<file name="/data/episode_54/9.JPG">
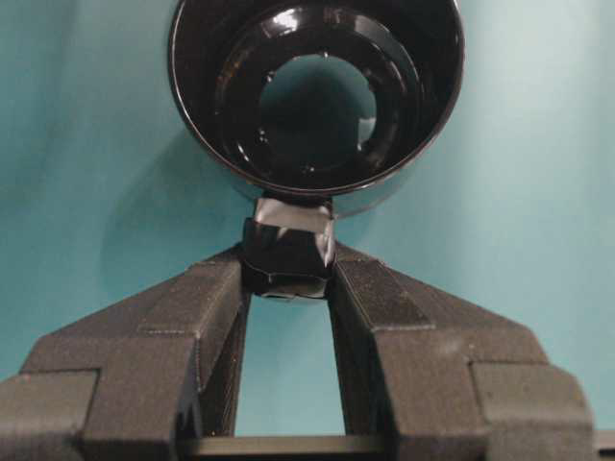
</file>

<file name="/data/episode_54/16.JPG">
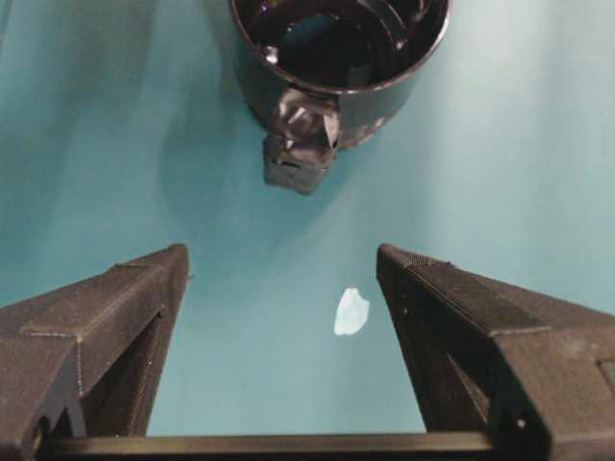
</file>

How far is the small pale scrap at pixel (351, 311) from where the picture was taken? 23.7 centimetres.
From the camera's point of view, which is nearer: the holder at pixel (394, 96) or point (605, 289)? The holder at pixel (394, 96).
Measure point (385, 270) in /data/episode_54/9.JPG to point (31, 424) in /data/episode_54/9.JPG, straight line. 8.1 centimetres.
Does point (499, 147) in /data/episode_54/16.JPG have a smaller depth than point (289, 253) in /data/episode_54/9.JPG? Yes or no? No.
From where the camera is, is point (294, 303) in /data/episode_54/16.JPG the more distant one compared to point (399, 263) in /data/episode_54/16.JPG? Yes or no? Yes.
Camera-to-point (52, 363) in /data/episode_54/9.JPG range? 8.7 centimetres.
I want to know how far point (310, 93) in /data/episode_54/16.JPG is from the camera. 18.4 centimetres.
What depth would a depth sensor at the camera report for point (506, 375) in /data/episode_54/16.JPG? 9.1 centimetres.
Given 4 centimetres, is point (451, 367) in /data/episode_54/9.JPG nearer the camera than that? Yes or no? No.
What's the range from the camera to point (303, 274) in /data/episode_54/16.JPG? 23.9 centimetres.
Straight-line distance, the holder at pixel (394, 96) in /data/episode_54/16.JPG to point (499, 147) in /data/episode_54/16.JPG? 7.5 centimetres.
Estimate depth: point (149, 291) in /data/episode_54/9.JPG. 11.8 centimetres.
